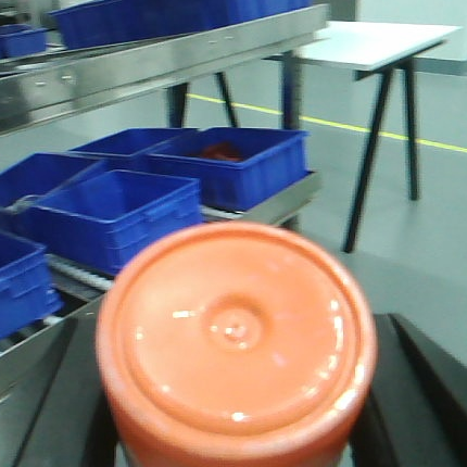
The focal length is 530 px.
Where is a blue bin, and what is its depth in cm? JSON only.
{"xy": [234, 186], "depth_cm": 154.8}
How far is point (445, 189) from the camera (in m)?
3.03
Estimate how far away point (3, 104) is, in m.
0.91
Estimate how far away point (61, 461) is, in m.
0.08
